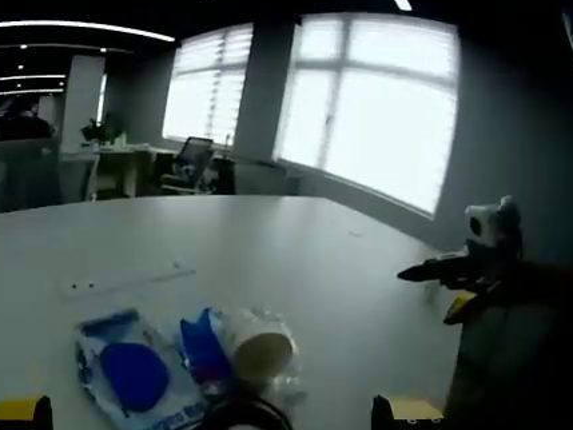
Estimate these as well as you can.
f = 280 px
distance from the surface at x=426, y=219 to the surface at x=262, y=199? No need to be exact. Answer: 1.5 meters
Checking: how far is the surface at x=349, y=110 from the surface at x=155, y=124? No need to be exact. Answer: 3.7 meters
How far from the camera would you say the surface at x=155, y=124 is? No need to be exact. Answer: 4.7 meters
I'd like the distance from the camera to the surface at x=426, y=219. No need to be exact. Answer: 2.1 meters
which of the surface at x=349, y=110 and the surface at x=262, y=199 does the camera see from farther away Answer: The surface at x=349, y=110
